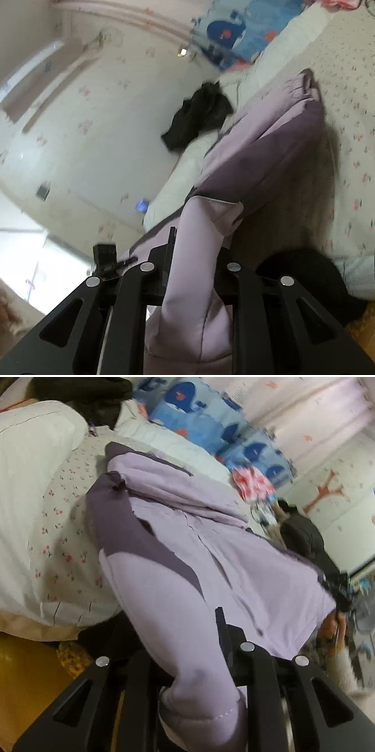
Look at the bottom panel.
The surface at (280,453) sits 1.25 meters from the camera.
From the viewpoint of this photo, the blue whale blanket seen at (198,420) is 0.95 meters away.
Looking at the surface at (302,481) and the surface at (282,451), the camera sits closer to the surface at (282,451).
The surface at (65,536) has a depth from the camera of 0.22 meters.
